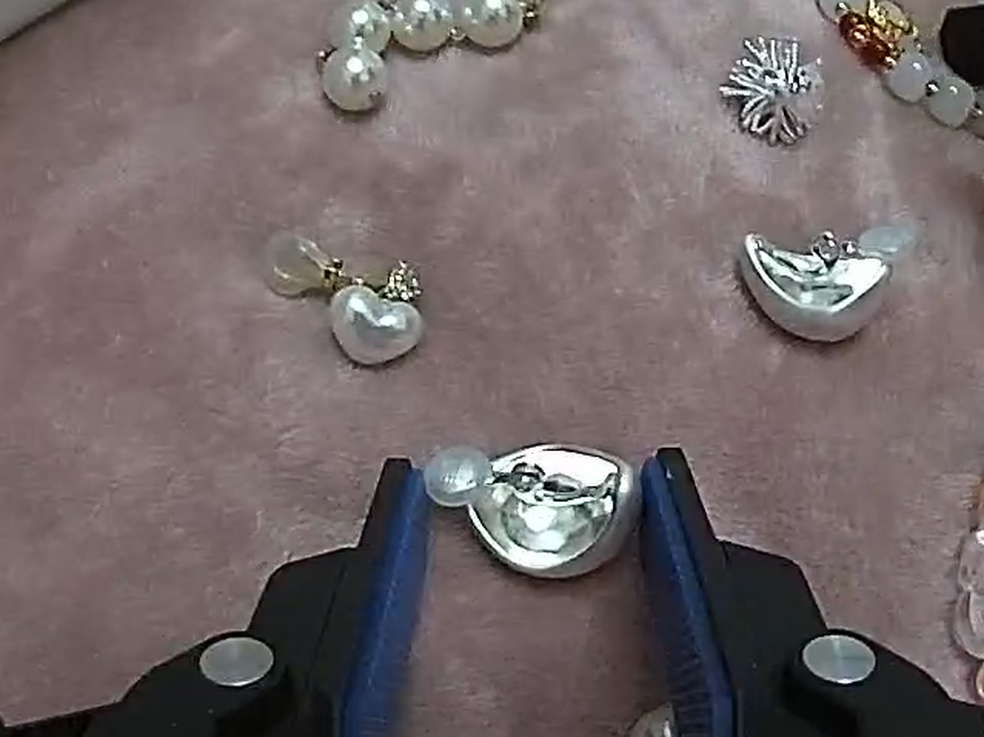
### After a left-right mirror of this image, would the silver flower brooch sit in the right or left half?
left

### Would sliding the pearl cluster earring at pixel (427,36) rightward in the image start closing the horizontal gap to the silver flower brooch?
yes

